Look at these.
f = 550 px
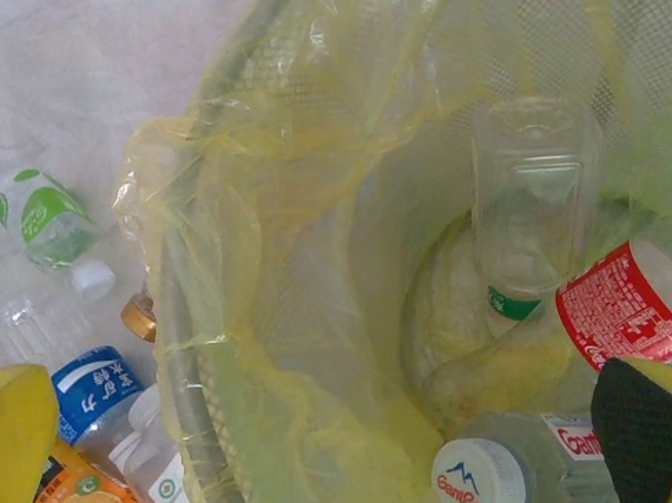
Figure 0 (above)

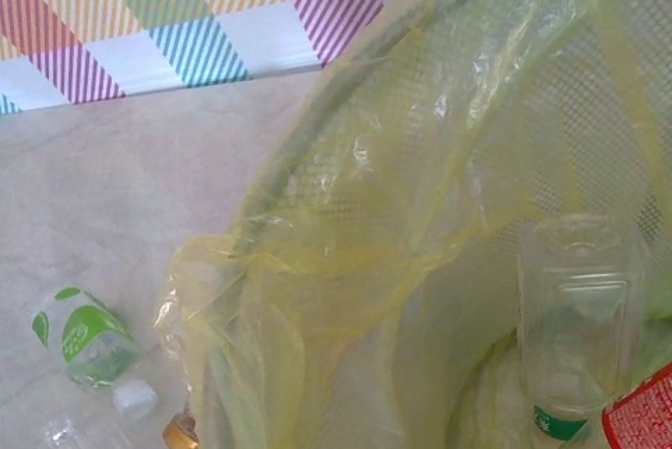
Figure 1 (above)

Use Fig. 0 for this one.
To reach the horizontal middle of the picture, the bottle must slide right.
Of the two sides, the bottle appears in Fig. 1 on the left.
